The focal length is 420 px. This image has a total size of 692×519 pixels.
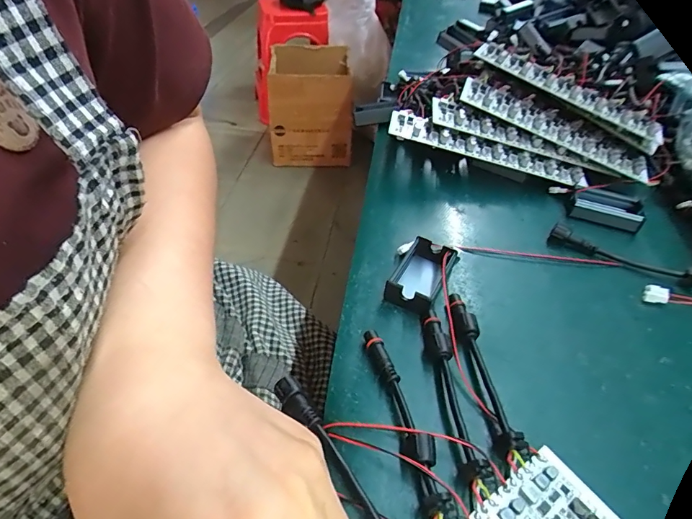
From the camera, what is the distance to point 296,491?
12.0 cm

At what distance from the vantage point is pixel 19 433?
0.389 ft

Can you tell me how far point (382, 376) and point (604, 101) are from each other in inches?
12.89

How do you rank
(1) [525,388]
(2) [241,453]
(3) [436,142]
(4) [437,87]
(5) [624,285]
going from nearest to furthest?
1. (2) [241,453]
2. (1) [525,388]
3. (5) [624,285]
4. (3) [436,142]
5. (4) [437,87]

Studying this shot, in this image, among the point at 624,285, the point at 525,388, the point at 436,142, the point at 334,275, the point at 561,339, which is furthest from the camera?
the point at 334,275

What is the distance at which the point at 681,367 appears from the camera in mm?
242

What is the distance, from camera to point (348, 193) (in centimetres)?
152.2

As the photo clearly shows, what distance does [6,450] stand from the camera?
11.7cm

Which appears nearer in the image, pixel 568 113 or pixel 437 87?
pixel 568 113

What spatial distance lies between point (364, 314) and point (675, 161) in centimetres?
34.9

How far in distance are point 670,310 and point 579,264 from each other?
6.0cm

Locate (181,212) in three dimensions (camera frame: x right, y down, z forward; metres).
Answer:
(-0.087, -0.025, 0.224)

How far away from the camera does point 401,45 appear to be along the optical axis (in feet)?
2.20

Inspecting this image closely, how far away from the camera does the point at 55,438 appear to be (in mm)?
131

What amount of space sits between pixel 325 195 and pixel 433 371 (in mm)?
1367

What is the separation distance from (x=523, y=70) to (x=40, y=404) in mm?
425

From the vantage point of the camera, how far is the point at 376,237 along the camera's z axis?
1.014 feet

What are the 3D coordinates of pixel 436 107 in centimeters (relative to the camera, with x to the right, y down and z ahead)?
(8.1, -13.6, 37.6)

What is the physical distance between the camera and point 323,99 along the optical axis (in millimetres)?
1469

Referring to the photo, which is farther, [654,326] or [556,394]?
[654,326]

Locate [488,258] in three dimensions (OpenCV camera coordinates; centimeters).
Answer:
(10.3, -0.1, 30.6)

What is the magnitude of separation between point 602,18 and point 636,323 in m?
0.49

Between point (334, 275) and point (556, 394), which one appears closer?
point (556, 394)
